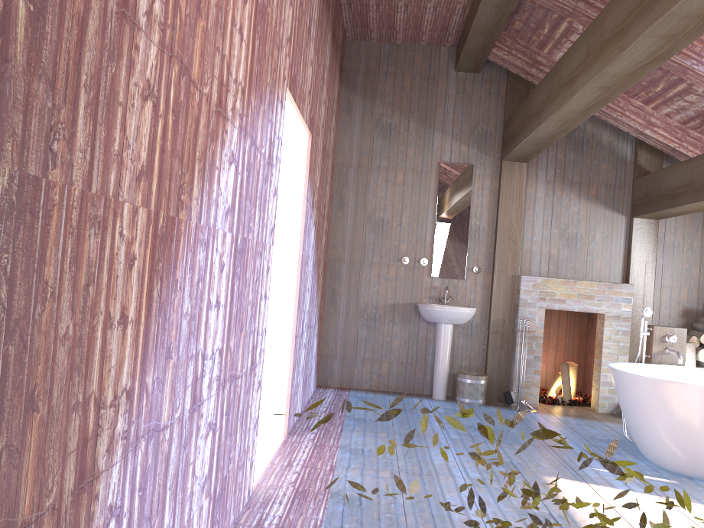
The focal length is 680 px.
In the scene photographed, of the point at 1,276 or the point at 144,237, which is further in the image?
the point at 144,237

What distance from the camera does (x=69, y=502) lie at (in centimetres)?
136

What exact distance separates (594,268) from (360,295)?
243 cm

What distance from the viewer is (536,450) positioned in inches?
195

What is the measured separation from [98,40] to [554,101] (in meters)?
4.23

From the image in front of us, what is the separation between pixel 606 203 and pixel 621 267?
0.67m

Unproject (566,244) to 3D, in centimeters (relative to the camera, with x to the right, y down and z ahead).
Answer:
(221, -20, 700)

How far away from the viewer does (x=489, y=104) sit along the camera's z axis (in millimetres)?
7044

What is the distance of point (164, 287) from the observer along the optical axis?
72.9 inches

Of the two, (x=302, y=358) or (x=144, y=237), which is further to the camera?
(x=302, y=358)

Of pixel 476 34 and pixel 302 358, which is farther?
pixel 476 34

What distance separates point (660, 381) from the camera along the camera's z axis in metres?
4.41

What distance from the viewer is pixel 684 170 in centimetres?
581

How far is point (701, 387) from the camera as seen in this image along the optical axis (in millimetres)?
4279

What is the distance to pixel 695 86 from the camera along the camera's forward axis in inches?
217

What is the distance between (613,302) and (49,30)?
6.49m

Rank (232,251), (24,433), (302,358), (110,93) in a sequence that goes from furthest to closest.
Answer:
(302,358)
(232,251)
(110,93)
(24,433)

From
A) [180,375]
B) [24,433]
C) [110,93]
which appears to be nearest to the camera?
[24,433]

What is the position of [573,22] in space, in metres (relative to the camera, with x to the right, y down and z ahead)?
(1.82, -1.98, 5.53)

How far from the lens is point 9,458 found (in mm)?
1118

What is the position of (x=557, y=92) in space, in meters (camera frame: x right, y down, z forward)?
(1.49, -1.25, 4.90)

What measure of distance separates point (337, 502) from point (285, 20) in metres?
2.46

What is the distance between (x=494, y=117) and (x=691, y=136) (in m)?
1.87
